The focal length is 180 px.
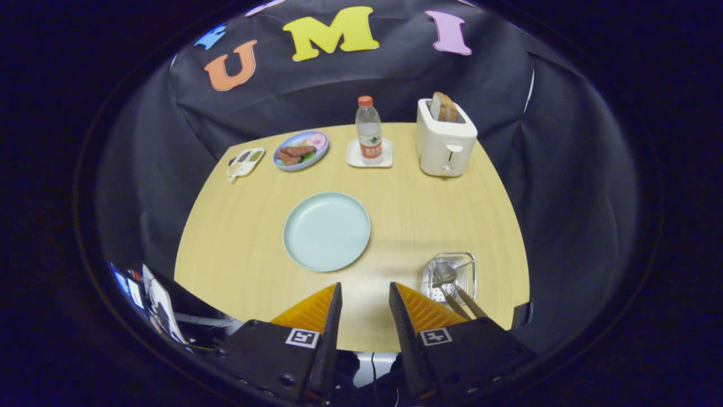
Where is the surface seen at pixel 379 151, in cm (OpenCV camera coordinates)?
(3.4, -17.8, 48.1)

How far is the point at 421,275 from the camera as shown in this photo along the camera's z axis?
33.9 centimetres

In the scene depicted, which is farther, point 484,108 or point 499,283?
point 484,108

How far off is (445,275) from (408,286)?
7.9 centimetres

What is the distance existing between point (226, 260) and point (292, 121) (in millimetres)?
743

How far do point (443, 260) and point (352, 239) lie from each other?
20.6cm

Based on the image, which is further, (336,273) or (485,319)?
(336,273)

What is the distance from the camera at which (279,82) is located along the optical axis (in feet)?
1.752

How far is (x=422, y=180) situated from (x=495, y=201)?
23.0cm

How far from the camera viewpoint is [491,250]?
0.343 metres

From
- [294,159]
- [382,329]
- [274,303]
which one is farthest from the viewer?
[294,159]

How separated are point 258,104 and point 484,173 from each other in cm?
100.6

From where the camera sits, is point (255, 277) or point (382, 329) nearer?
point (382, 329)

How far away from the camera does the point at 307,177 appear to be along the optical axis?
0.535 meters

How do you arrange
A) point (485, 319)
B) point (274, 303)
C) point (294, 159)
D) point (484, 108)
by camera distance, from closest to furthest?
point (485, 319)
point (274, 303)
point (294, 159)
point (484, 108)

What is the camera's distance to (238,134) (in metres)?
0.743

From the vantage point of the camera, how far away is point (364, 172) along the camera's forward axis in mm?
520

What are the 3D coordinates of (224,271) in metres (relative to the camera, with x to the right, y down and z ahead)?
(-0.406, 0.209, 0.364)

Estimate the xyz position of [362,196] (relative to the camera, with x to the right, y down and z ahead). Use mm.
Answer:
(-12, -31, 473)

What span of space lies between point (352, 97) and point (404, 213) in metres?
0.614

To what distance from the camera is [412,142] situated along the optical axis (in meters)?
0.575

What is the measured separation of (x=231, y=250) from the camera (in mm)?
404

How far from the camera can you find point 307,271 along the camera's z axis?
0.369 m
